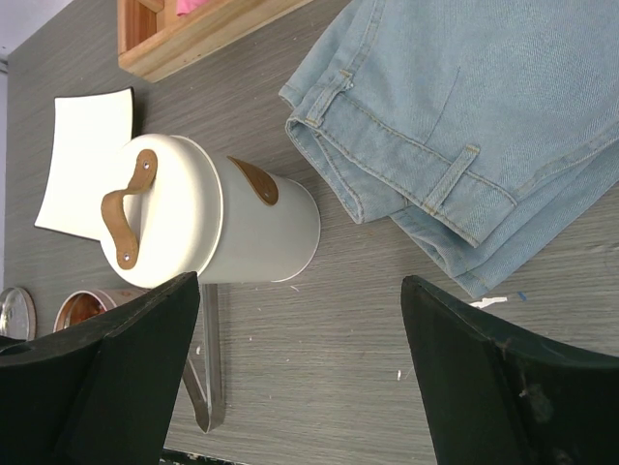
Q1. If I rotate the picture 270 degrees clockwise, is the gripper below or above the brown strap located at (126, 241)?
A1. Above

Q2. Which side of the image has the round white lid located at (175, 218) in it, left or right?
A2. Left

Q3. For an arm entering from the left edge of the camera's view, which of the brown oval label located at (263, 184) or the brown strap located at (126, 241) is first in line?
A3. The brown strap

